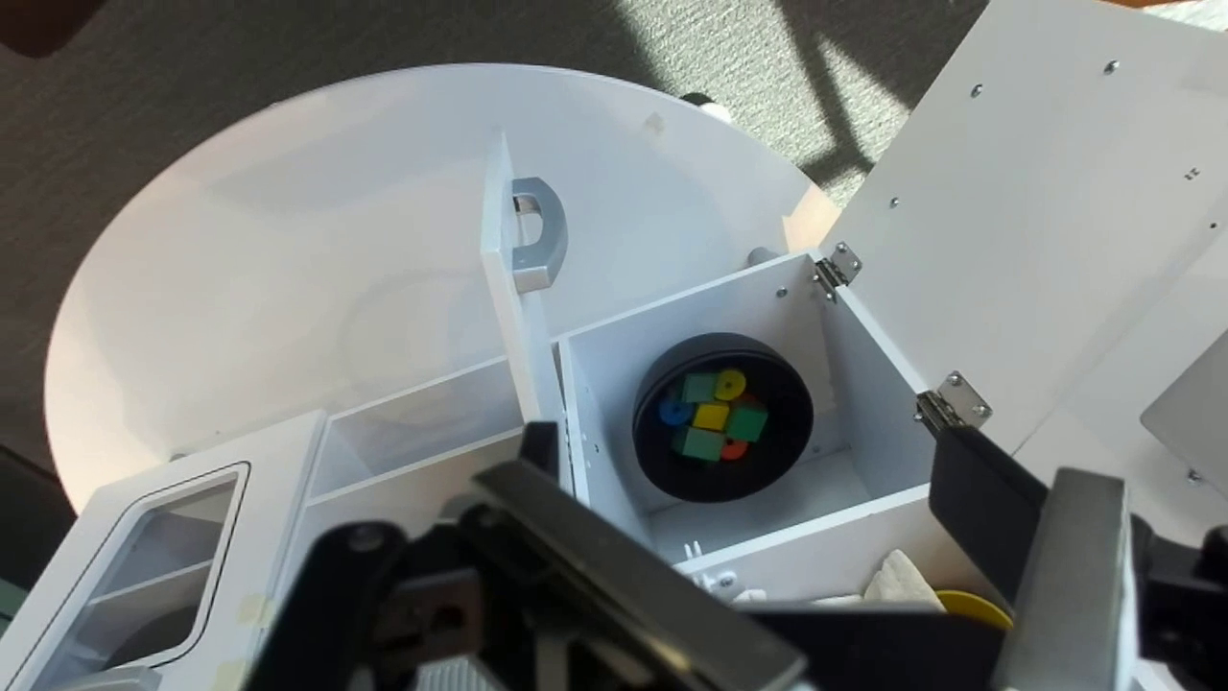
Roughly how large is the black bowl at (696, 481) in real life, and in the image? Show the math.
Real size ≈ 17.0 cm
Edges: (633, 417), (813, 417)
Apparent size = 813 - 633 = 180 px
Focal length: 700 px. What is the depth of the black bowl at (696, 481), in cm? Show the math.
Depth = focal length · real size / apparent size = 700 · 17.0 / 180 = 66.1 cm
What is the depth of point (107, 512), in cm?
67.3
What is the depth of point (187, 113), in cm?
126.6
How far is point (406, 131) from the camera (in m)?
0.614
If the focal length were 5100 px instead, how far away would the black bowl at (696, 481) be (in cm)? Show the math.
Depth = focal length · real size / apparent size = 5100 · 17.0 / 180 = 481.7 cm
